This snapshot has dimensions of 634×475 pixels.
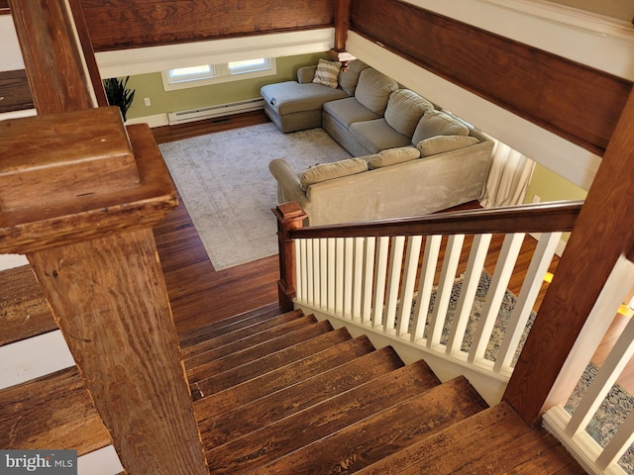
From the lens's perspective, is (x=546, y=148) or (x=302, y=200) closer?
(x=546, y=148)

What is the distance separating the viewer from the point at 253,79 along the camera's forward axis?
7.24 meters

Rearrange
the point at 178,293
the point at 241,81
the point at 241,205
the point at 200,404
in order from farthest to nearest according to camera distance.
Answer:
1. the point at 241,81
2. the point at 241,205
3. the point at 178,293
4. the point at 200,404

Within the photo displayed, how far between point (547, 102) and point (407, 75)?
939mm

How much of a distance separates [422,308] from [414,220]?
40 cm

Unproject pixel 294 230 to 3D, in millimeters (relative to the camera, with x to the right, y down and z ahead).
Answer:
(-137, -46, 2885)

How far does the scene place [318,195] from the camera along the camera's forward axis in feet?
13.7

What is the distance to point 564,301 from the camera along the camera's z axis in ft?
4.42

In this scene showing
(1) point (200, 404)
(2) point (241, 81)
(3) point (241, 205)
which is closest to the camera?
(1) point (200, 404)

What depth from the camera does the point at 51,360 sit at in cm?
107

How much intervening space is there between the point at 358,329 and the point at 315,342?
242 mm

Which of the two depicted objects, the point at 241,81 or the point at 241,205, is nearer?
the point at 241,205

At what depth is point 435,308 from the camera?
6.09ft

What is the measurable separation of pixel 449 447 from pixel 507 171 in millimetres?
3959

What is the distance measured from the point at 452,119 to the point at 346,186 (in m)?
1.66

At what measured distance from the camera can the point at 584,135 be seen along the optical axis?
1527 millimetres

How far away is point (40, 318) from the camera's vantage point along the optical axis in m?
1.06

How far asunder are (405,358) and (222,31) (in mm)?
2161

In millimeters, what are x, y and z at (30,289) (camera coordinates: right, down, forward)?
(-709, 129, 1162)

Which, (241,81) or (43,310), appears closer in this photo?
(43,310)

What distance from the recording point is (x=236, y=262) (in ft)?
14.7

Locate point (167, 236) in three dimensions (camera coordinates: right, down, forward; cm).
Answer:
(-153, -2, 482)

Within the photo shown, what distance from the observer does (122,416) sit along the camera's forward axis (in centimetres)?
70
